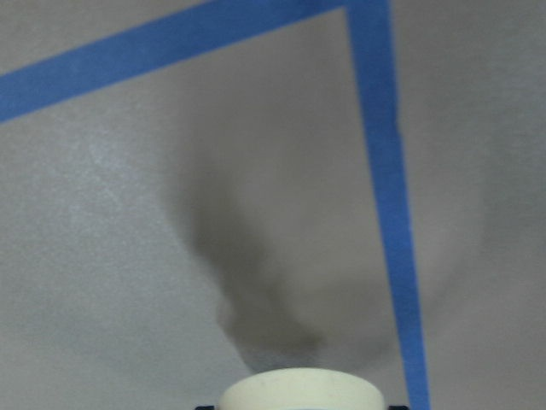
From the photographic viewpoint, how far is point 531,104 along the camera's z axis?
11.3cm

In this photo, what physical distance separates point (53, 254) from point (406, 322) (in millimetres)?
138

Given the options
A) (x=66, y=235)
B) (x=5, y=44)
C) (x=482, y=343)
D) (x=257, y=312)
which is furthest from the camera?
(x=482, y=343)

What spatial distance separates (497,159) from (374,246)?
0.157 feet

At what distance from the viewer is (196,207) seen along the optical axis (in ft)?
0.41

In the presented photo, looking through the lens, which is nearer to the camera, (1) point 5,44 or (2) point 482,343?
(1) point 5,44

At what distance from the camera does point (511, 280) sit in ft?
0.52

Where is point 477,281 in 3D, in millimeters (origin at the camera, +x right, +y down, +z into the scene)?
(80, 29, 156)

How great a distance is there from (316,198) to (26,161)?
0.281 ft

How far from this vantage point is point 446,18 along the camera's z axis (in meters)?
0.10

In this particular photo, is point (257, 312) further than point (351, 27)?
Yes

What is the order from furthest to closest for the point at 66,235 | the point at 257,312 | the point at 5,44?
the point at 257,312 > the point at 66,235 > the point at 5,44

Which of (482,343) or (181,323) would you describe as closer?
(181,323)

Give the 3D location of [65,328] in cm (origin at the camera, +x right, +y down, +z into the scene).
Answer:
(-8.1, 4.7, 15.4)

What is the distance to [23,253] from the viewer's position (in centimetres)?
13.2

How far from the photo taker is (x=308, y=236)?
136 mm

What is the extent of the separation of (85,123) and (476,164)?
0.380 ft

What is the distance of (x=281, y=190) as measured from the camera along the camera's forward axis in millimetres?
124

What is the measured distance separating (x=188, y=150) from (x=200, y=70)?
0.92 inches

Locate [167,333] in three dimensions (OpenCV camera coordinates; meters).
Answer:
(-0.043, 0.051, 0.160)

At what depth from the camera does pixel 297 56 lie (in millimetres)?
101

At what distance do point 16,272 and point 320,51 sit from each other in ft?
0.41

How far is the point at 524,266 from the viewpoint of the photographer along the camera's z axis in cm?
15.3
